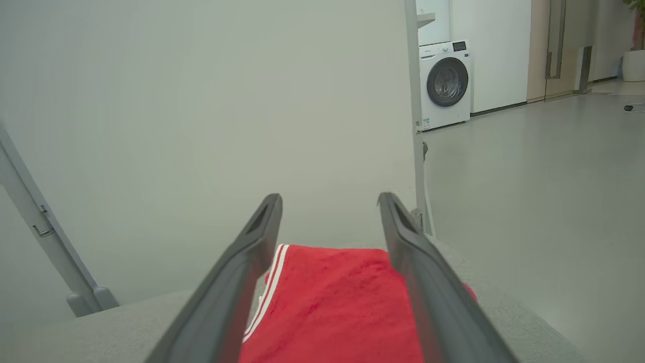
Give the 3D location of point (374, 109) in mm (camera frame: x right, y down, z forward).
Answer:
(128, -170, 591)

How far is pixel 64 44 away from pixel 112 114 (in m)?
0.147

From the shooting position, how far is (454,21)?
216.0 cm

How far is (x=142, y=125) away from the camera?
0.536 m

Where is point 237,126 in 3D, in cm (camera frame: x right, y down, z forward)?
(-19.1, -12.3, 56.8)

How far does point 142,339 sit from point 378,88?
0.604m

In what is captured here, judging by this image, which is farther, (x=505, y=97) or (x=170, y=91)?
(x=505, y=97)

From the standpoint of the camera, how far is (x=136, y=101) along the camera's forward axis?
0.515 meters

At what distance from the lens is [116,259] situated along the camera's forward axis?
0.644 meters

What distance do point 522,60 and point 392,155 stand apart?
2.703 metres

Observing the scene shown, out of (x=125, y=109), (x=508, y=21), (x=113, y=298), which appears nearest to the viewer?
(x=125, y=109)

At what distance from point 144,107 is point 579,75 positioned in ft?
12.021

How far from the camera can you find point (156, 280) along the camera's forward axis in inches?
26.40

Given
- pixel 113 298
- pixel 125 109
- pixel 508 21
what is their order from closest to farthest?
pixel 125 109, pixel 113 298, pixel 508 21

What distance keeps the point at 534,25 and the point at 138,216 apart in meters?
3.328

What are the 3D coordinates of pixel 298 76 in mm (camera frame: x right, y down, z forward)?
(-50, -229, 546)

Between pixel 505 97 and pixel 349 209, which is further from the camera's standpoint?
pixel 505 97

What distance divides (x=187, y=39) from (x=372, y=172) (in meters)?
0.504

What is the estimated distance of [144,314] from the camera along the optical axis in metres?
0.331

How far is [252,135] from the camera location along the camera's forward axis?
0.582 metres

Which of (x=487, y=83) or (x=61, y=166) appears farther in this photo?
(x=487, y=83)

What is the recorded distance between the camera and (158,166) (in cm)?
57.4

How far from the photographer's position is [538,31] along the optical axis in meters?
2.242
